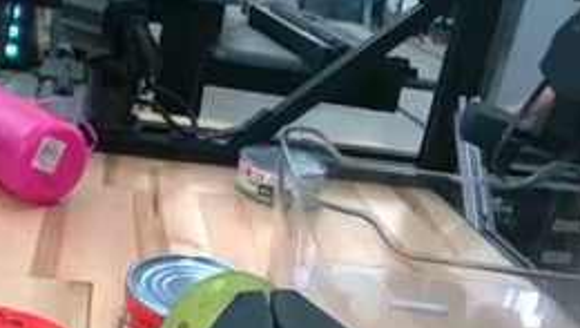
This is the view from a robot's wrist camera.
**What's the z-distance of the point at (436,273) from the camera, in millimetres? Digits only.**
443

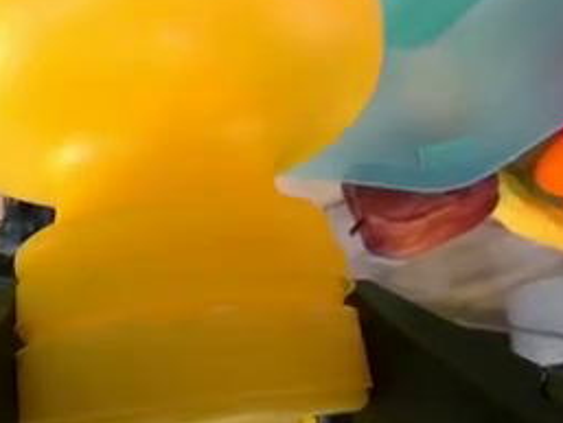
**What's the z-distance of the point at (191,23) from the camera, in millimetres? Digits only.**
84

